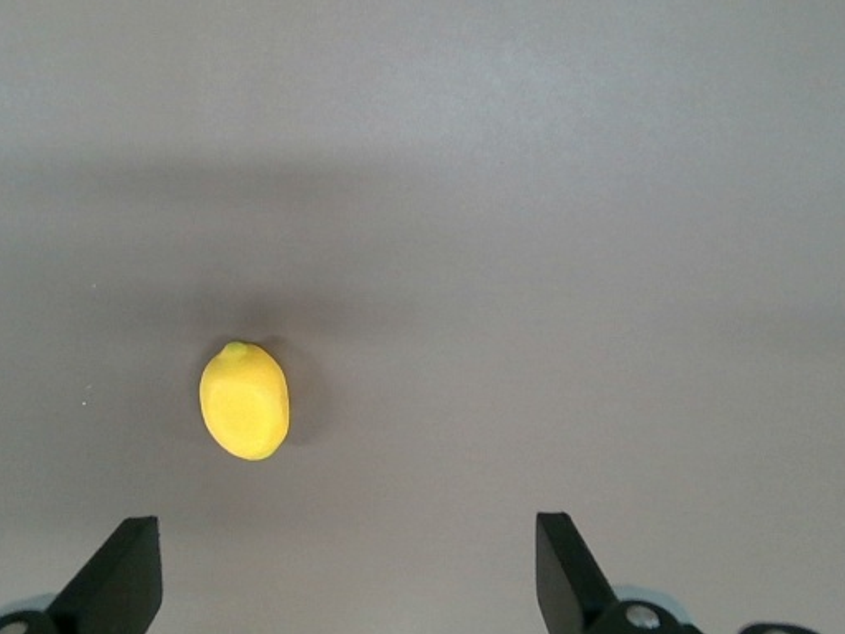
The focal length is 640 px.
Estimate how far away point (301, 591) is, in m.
0.551
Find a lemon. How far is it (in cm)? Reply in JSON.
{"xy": [245, 405], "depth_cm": 45.1}
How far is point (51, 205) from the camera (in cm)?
46.7
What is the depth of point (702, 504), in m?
0.530
